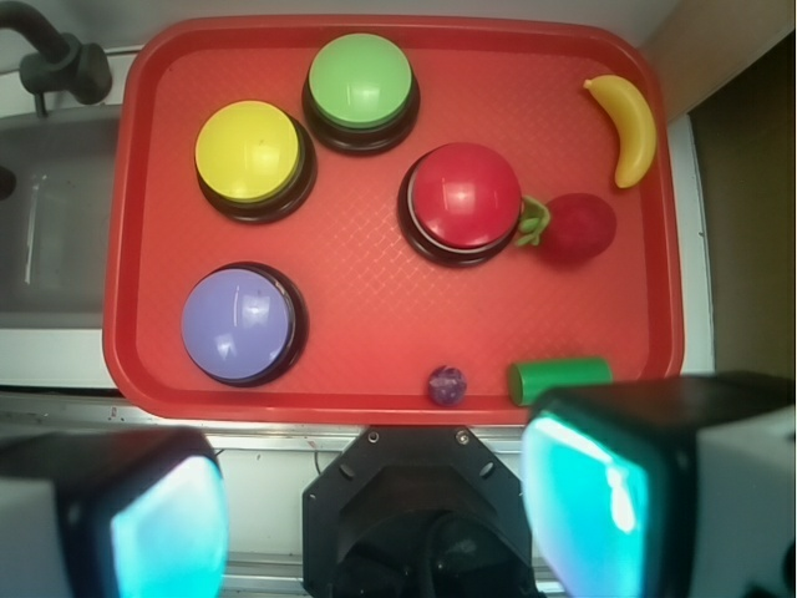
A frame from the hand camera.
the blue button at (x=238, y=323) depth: 10.1 inches.
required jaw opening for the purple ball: 1.0 inches.
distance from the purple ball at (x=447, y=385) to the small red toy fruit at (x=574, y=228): 5.1 inches.
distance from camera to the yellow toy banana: 11.4 inches.
